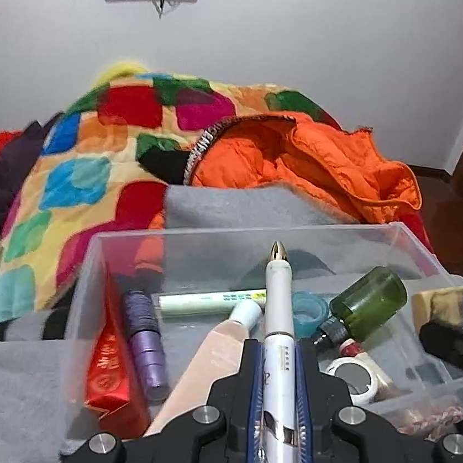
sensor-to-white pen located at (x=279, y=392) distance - 4 inches
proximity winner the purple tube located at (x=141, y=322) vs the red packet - the red packet
